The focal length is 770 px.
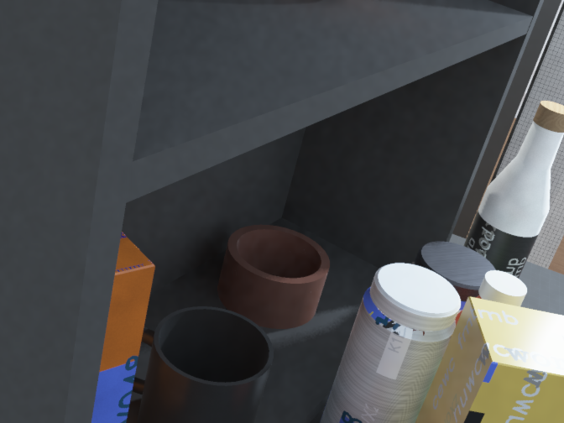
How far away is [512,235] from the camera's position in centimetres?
69.7

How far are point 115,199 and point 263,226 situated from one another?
469mm

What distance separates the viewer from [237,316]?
1.766 feet

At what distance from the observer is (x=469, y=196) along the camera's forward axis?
2080 millimetres

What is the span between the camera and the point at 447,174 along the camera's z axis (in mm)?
718

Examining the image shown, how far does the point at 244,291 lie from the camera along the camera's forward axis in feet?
2.134

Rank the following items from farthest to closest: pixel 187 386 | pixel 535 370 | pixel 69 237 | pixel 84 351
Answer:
pixel 187 386 > pixel 535 370 > pixel 84 351 > pixel 69 237

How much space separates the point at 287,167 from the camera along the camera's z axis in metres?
0.789

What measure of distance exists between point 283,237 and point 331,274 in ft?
0.247

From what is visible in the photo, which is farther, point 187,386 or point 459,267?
point 459,267

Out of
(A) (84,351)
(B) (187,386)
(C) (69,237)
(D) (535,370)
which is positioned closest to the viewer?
(C) (69,237)

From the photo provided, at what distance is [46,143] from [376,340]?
32.2cm

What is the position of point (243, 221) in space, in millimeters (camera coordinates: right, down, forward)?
(-37, 10, 758)

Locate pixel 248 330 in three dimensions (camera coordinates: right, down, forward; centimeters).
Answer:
(-2.4, 8.2, 53.7)

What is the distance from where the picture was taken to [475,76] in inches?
26.61

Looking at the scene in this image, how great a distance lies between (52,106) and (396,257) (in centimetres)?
57.7

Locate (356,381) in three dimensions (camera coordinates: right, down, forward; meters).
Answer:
(0.051, 0.117, 0.532)

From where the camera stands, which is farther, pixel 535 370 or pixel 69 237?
pixel 535 370

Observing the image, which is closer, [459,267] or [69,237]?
[69,237]

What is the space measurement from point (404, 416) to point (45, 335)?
0.330 meters

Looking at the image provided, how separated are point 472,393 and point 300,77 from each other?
220 mm

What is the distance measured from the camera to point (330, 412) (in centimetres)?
56.2

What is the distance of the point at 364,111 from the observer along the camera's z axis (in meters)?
0.743
